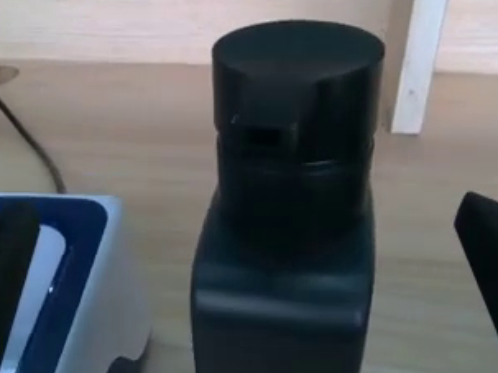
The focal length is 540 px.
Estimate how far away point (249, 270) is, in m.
0.104
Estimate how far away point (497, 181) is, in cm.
28.5
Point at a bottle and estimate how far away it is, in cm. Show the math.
Pixel: (283, 326)
Endpoints: (195, 259), (374, 267)
Size in the image = sqrt((374 - 195)**2 + (267 - 259)**2) = 179 px
Physical size ~ 3.5 cm
Distance = focal length * physical size / size in the image = 540 * 3.5 / 179 = 10.6 cm
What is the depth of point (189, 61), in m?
0.445
